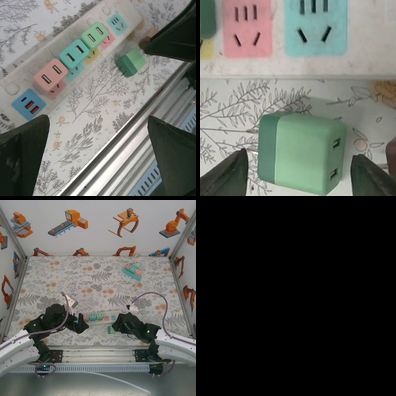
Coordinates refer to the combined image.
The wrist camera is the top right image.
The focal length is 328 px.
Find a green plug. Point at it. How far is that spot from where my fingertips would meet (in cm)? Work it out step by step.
Where the fingertips would meet: pixel (299, 161), depth ≈ 14.9 cm
Green plug: pixel (301, 153), depth ≈ 17.9 cm
Forward = object depth − fingertip depth = 17.9 − 14.9 = 3.0 cm
Right of the fingertips ≈ 0.1 cm
Down from the fingertips ≈ -0.1 cm
Distance = √(forward² + right² + down²) = √(3.0² + 0.1² + (-0.1)²) = 3.0 cm
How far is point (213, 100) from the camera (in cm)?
24.0
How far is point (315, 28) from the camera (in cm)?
15.9
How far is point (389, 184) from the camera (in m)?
0.104
